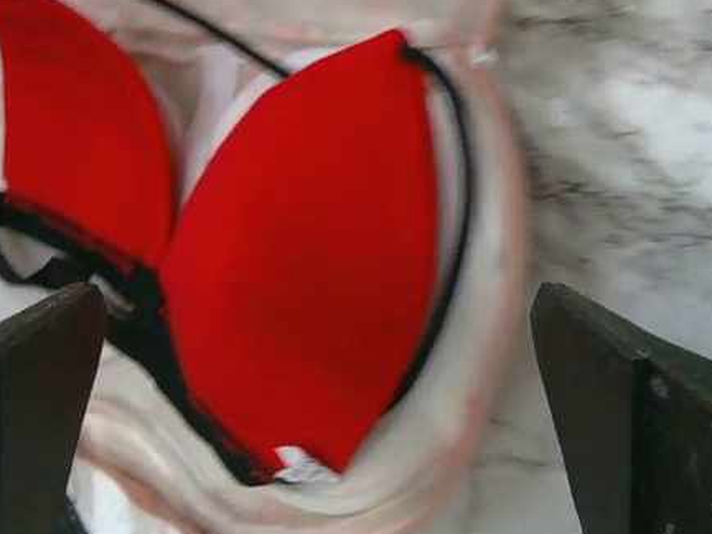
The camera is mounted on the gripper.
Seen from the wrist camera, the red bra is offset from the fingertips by 1.0 centimetres to the left.
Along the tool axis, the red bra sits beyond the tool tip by 3.5 centimetres.
